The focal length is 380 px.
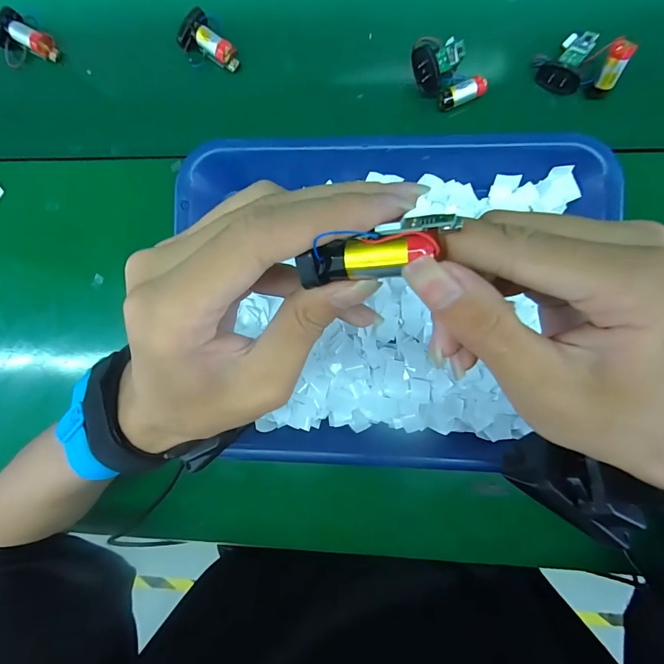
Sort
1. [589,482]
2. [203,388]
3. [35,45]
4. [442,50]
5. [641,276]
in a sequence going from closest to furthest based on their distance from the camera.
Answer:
[641,276]
[203,388]
[589,482]
[442,50]
[35,45]

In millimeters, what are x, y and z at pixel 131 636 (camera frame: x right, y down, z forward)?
(-124, 189, 235)

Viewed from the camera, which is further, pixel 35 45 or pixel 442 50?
pixel 35 45

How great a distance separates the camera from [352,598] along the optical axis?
281 mm

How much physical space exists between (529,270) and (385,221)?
46mm

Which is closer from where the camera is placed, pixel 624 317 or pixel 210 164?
pixel 624 317

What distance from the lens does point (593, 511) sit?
175mm

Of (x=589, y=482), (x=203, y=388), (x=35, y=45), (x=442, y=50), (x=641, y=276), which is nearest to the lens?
(x=641, y=276)

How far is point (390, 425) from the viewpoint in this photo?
0.312 meters

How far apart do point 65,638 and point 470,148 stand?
16.42 inches

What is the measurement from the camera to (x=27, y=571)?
0.802 feet

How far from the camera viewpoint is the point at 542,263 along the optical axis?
11.3cm

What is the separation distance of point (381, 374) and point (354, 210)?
212 mm

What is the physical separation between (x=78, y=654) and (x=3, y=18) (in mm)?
495

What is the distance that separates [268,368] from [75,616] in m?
0.229

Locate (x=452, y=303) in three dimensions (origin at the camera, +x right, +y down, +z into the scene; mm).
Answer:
(38, -9, 119)

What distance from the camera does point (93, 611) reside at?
0.243m

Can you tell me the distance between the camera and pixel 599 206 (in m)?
0.286

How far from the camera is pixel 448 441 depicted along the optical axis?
0.304 metres

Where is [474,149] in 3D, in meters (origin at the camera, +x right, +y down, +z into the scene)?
(0.110, -0.141, 0.292)

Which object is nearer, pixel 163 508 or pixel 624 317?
pixel 624 317

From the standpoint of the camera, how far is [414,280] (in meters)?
0.119

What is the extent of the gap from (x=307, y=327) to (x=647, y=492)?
0.163 metres
